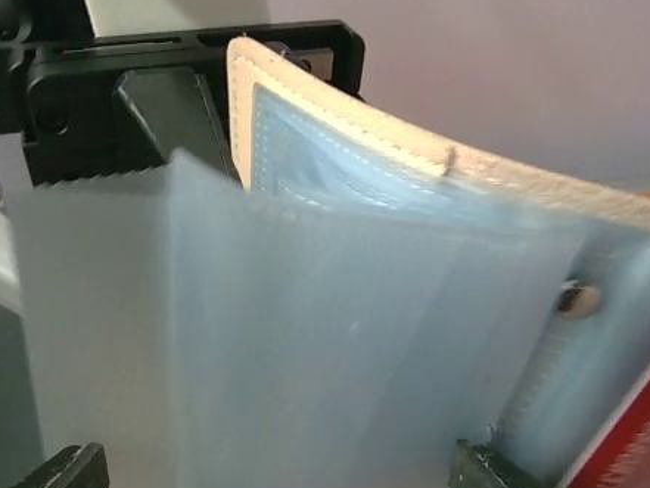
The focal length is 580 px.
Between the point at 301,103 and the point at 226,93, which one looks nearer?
the point at 301,103

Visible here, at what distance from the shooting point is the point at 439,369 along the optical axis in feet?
0.27

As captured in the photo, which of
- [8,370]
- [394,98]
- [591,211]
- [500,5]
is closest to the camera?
[591,211]

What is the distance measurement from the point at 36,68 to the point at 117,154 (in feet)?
0.09

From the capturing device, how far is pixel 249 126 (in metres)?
0.11

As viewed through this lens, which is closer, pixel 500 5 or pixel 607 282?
pixel 607 282

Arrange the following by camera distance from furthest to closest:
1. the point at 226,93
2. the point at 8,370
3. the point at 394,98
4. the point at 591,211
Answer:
the point at 394,98
the point at 8,370
the point at 226,93
the point at 591,211

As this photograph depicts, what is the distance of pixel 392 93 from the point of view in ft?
2.16

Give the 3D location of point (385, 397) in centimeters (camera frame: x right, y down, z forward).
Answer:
(0.9, 2.2, 8.5)

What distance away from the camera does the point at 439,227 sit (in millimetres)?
74

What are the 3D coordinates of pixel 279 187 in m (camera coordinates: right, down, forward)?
(-0.009, -0.010, 0.108)

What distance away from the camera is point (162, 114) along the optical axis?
0.430ft

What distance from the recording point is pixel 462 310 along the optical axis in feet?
0.25

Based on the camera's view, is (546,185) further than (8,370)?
No

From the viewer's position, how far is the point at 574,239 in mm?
70

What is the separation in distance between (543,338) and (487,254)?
0.56 inches

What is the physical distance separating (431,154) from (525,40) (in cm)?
62.0

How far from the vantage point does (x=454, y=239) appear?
73 millimetres

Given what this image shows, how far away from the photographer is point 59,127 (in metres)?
0.14

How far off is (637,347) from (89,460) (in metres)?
0.08

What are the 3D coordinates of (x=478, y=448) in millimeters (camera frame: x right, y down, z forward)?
(23, 31, 90)

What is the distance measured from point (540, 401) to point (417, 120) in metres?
0.63
